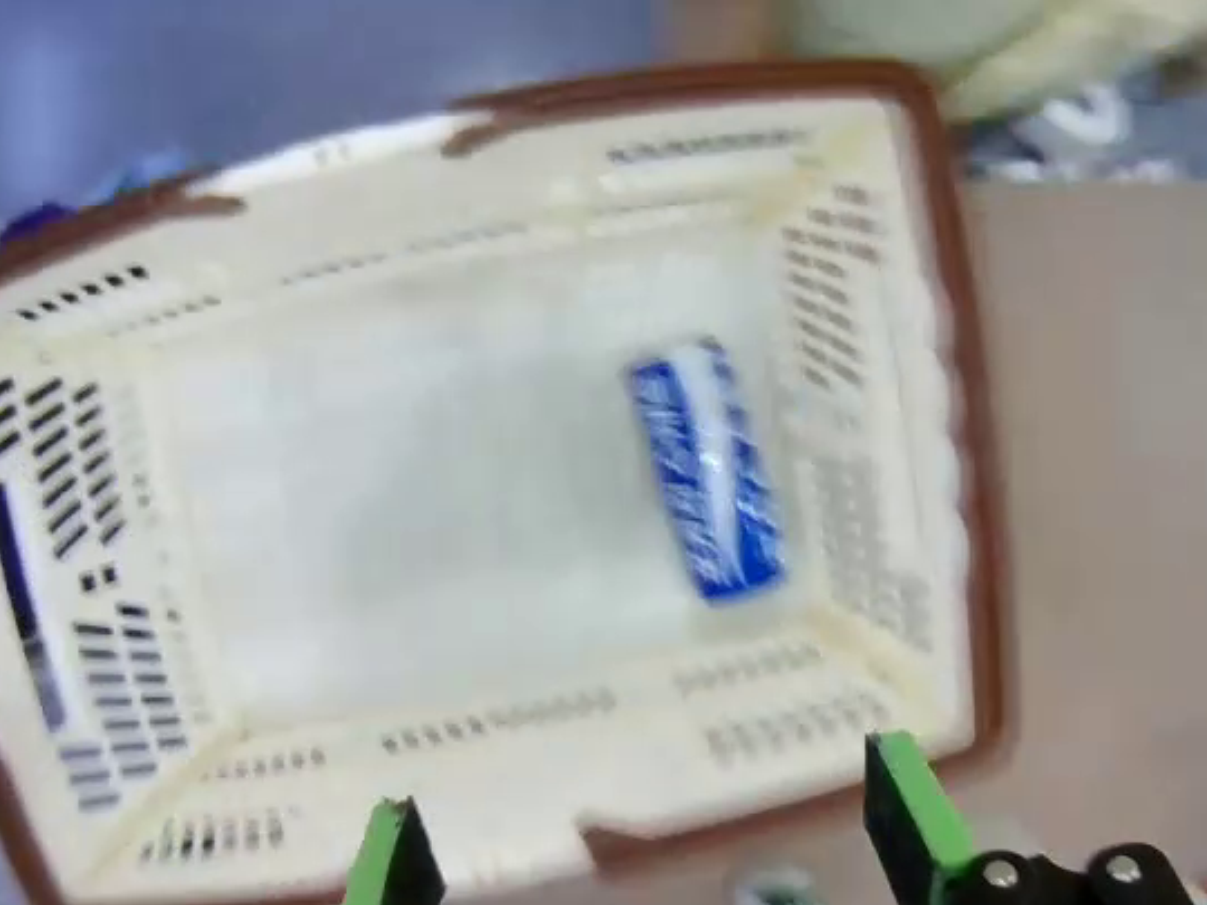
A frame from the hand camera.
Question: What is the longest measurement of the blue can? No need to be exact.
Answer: Along its longest axis, the blue can measures 5 inches.

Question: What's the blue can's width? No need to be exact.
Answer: The width of the blue can is 2 inches.

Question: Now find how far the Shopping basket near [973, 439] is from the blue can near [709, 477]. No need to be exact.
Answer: Between the blue can and the Shopping basket, the distance is 7 inches.

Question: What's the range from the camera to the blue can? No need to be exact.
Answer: The range from the camera to the blue can is 17 inches.

